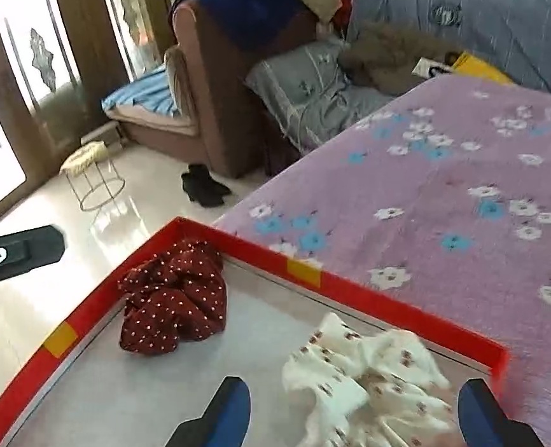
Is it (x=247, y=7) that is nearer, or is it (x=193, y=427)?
(x=193, y=427)

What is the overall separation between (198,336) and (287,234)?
0.12 m

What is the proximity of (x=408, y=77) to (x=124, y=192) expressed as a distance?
5.633 feet

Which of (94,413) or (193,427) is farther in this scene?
(94,413)

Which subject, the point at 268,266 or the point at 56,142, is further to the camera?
the point at 56,142

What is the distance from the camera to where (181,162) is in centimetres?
233.9

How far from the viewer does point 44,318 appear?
1581 mm

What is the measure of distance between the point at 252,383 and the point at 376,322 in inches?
3.24

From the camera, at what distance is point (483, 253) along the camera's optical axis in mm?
258

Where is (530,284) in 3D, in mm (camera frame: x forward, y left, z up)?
(226, -174, -38)

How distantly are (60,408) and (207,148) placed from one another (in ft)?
5.89

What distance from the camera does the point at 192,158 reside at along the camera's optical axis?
84.98 inches

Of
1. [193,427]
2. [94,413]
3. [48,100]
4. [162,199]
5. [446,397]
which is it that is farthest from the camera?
[48,100]

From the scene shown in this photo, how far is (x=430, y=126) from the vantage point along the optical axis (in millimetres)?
420

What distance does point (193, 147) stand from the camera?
2.06 meters

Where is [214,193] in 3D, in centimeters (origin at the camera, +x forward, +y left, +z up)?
(184.8, 29.1, 14.5)

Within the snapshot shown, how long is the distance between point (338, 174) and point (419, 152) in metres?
0.09

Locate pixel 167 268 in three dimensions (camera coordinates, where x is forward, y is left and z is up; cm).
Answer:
(24.9, 7.2, -2.7)

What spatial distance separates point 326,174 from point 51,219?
251.3 centimetres

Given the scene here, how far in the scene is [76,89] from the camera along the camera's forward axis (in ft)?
9.51

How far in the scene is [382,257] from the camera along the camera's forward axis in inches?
10.98

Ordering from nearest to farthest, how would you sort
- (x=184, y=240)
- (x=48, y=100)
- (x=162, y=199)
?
(x=184, y=240)
(x=162, y=199)
(x=48, y=100)

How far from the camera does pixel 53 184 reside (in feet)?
9.31
